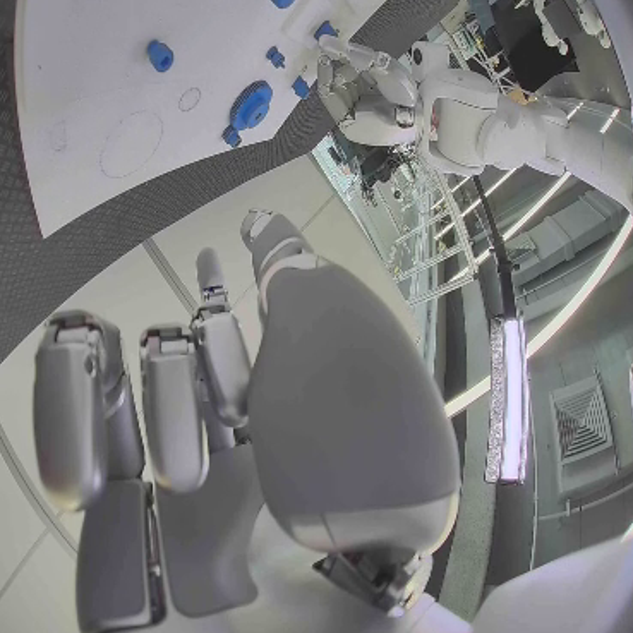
Report the point-to-point distance between point (x=301, y=182) and point (x=103, y=263).
A: 0.601 meters
B: 2.152 meters
C: 1.137 meters
D: 0.318 meters
C: 1.137 meters
Say whether point (x=270, y=196) sits closer to the lens than point (x=103, y=263) does.
A: Yes
B: No
B: No
Tell me the distance from the viewpoint to point (x=268, y=203).
A: 0.763 meters
B: 0.363 meters
C: 0.526 meters
D: 1.107 meters
D: 1.107 meters
How much distance separates the camera from point (x=460, y=225)?
A: 3.267 meters
B: 1.315 meters
C: 2.073 meters
D: 5.151 meters
B: 1.315 meters
